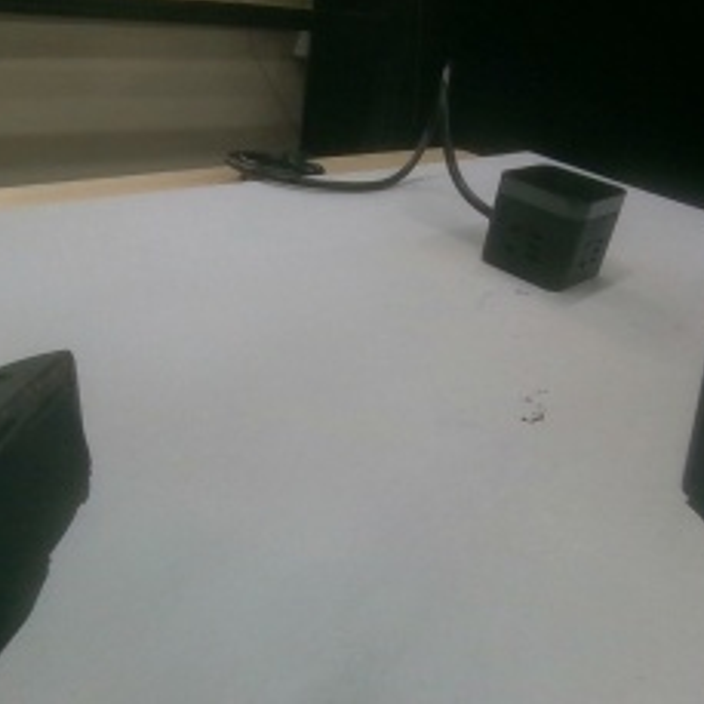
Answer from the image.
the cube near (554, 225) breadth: 0.075 m.
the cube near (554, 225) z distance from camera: 0.381 m.
